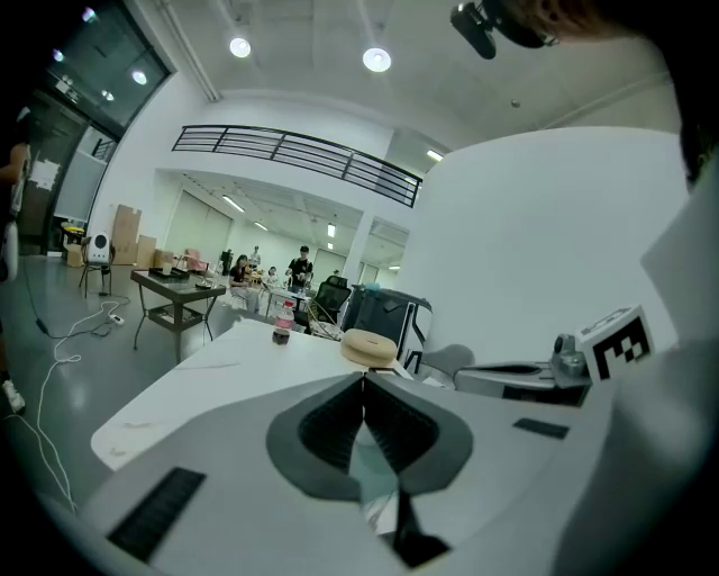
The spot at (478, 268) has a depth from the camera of 1.35 m.
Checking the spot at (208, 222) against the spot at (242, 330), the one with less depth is the spot at (242, 330).
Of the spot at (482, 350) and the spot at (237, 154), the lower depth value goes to the spot at (482, 350).
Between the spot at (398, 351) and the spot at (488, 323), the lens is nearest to the spot at (488, 323).
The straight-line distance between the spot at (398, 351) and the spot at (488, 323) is 0.80 m.
